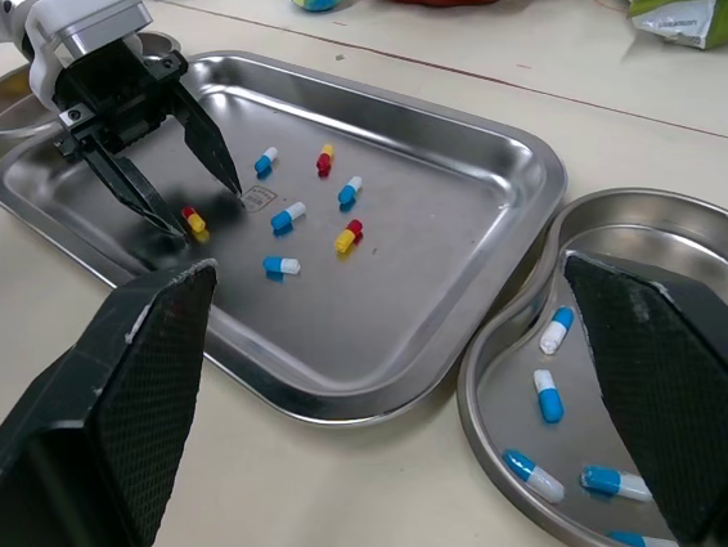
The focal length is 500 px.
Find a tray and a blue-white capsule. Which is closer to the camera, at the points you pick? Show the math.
Tray: pixel (341, 344), depth ≈ 22.3 cm
Blue-white capsule: pixel (551, 402), depth ≈ 18.8 cm
Comparison: 18.8 < 22.3
Answer: blue-white capsule
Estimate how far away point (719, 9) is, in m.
0.354
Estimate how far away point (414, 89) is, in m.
0.376
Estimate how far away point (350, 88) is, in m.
0.341
